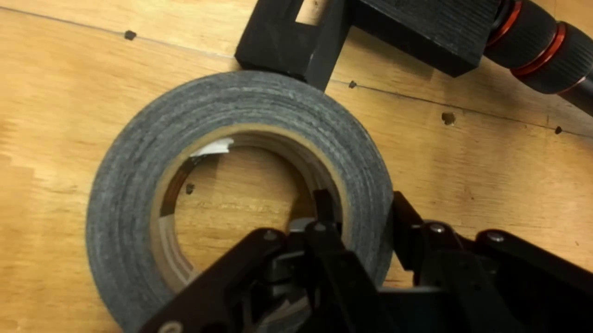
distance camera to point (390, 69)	21.5 centimetres
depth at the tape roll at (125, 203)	13.0 centimetres
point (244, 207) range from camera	18.8 centimetres
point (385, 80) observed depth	21.3 centimetres
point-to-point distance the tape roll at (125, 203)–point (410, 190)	15.9 centimetres
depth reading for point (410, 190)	21.3 centimetres
